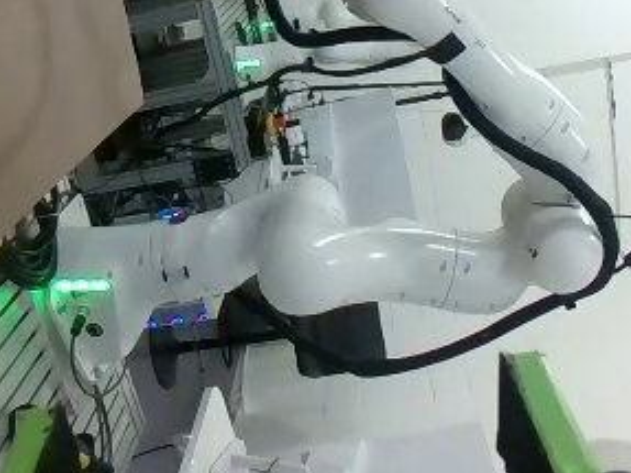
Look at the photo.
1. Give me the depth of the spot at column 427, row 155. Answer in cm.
462.0 centimeters
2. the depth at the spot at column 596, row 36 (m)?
4.482 meters
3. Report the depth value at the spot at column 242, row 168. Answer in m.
2.992 meters
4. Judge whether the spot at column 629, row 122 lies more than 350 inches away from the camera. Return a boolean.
False
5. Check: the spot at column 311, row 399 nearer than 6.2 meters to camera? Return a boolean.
True
